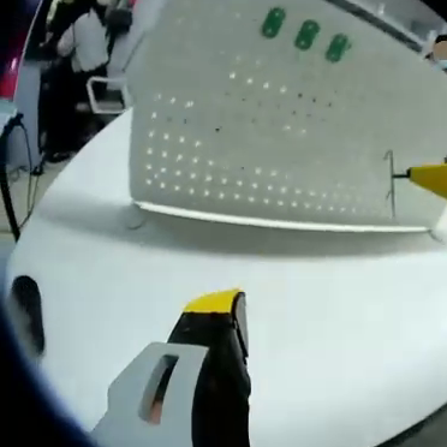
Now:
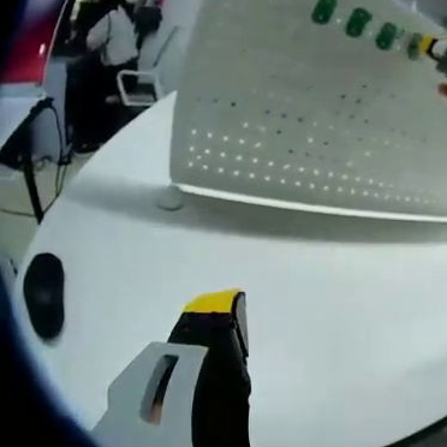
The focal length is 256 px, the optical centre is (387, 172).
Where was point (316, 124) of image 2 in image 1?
[269, 139]
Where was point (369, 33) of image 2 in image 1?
[319, 45]
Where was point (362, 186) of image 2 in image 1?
[318, 200]
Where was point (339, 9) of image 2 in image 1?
[288, 22]
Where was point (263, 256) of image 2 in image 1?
[222, 275]
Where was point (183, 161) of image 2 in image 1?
[141, 180]
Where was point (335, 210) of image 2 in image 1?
[294, 224]
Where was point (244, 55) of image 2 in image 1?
[196, 72]
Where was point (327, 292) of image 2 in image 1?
[285, 310]
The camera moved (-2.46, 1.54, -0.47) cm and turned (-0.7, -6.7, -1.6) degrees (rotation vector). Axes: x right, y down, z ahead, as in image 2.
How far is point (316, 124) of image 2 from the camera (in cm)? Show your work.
In image 1: (269, 139)
Lens distortion: too large to triangulate
Depth by eye ≈ 37.0 cm
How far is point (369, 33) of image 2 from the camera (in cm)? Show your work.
In image 1: (319, 45)
Lens distortion: too large to triangulate
Depth by eye ≈ 33.5 cm
